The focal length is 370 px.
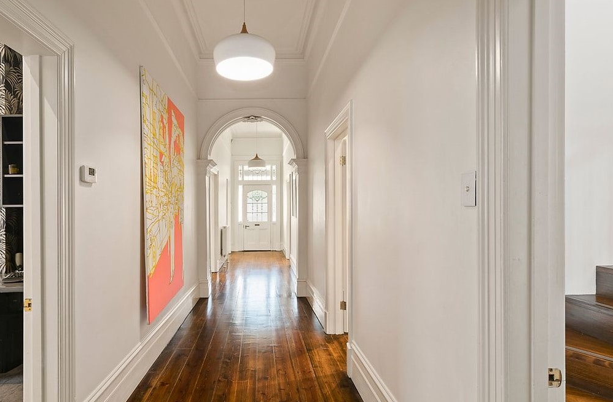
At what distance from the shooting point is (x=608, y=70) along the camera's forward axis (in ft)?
7.08

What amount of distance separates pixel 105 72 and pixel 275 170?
28.8ft

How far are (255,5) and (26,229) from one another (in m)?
3.21

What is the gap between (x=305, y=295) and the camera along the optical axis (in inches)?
213

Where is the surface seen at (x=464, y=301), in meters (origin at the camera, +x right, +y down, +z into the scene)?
(0.54, 0.35, 1.28)

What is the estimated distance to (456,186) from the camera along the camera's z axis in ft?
4.39

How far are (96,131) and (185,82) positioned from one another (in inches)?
100

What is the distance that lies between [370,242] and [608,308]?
1233mm

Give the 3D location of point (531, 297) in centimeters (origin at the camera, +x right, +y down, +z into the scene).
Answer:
(65, 28, 108)

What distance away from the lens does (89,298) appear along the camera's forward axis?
78.2 inches

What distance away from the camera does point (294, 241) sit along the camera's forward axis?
303 inches

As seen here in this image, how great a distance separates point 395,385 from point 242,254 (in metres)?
8.77

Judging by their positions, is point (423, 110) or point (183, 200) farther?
point (183, 200)

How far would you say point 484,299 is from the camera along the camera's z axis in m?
1.14

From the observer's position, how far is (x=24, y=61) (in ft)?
5.68

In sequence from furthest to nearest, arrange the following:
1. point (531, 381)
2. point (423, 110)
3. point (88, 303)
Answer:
1. point (88, 303)
2. point (423, 110)
3. point (531, 381)

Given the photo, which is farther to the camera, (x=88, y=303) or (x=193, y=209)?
(x=193, y=209)

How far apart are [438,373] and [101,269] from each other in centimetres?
187

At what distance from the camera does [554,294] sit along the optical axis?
1097mm

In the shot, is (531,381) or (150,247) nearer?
(531,381)

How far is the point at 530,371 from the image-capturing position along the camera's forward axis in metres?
1.08

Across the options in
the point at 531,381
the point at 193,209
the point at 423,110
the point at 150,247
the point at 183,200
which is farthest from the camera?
the point at 193,209

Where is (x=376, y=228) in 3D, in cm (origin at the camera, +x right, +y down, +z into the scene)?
(43, 17, 230)
